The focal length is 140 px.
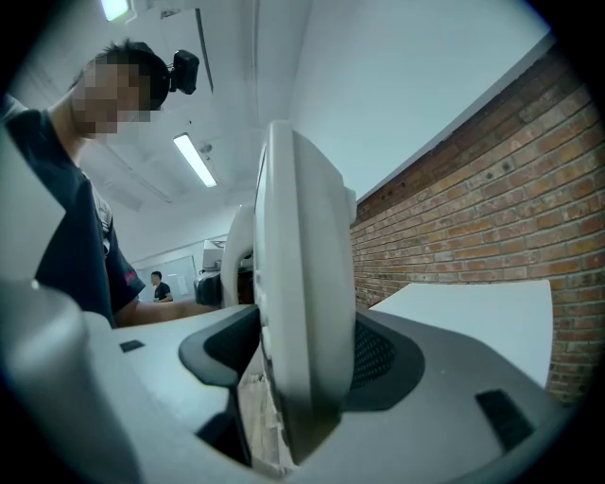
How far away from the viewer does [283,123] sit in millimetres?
90

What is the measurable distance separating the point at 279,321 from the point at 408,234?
3.306 ft

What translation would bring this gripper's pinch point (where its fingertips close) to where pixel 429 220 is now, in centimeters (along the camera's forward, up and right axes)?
(52.0, 14.7, 71.6)

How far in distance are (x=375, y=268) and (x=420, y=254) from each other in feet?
1.643

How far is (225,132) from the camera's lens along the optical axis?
1.806 m

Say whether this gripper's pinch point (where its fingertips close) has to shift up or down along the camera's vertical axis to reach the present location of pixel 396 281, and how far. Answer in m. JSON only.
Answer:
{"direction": "down", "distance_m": 0.284}

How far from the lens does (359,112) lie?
2.208ft

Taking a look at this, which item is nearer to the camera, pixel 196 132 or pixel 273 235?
pixel 273 235

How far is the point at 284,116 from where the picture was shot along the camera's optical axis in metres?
1.777

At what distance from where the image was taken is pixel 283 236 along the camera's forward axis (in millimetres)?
75

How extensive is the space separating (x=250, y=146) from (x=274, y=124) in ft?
9.233

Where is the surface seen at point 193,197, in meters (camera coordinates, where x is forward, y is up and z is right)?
(3.138, 1.065, -2.806)

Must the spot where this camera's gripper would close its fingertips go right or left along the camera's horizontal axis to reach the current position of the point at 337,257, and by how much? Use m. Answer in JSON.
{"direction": "right", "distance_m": 0.030}

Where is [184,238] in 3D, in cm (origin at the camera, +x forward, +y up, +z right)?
(291.6, -2.1, -282.4)

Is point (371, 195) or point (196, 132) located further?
point (196, 132)

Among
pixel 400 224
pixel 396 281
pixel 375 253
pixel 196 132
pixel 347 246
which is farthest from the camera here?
pixel 196 132

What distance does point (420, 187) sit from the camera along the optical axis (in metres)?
0.631

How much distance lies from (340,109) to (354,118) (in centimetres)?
18.2

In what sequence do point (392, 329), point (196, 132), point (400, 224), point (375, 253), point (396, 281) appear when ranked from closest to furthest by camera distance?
point (392, 329) → point (400, 224) → point (396, 281) → point (375, 253) → point (196, 132)

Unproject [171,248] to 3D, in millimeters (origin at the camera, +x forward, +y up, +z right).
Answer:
(2801, -254, -3180)

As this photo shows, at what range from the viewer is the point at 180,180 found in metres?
2.475

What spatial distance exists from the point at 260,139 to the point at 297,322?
9.207 feet

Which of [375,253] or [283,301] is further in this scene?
[375,253]

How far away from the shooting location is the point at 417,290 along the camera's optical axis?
687 mm

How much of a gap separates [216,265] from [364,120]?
1.022 metres

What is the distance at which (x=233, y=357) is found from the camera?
0.223 ft

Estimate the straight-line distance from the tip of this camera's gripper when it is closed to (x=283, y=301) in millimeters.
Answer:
44
